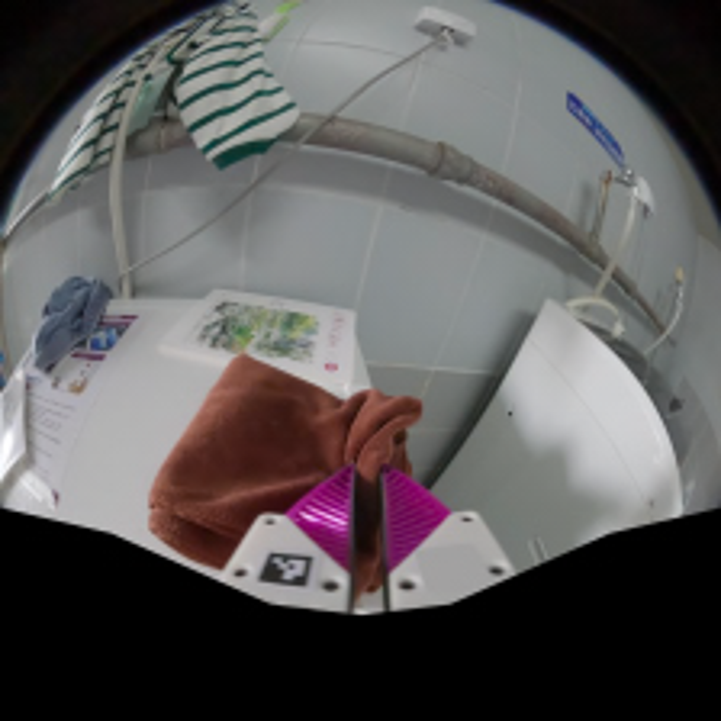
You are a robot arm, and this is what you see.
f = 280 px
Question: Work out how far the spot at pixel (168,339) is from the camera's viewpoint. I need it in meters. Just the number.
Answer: 0.285

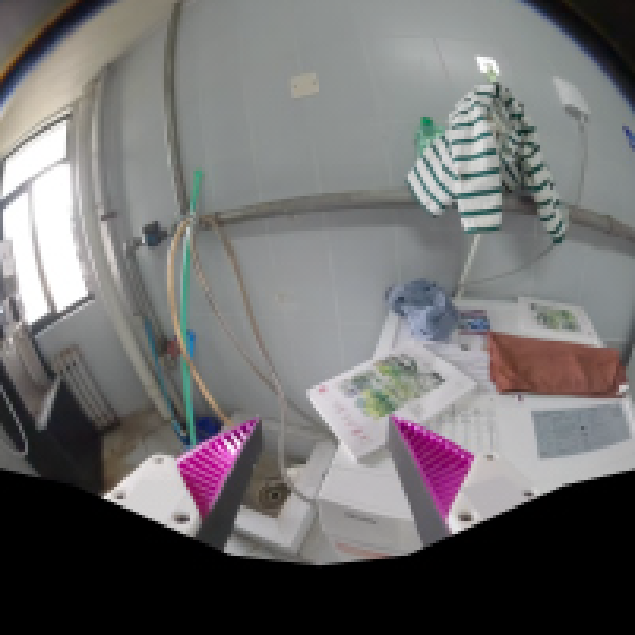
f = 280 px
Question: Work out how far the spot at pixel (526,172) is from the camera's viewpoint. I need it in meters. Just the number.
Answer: 0.369

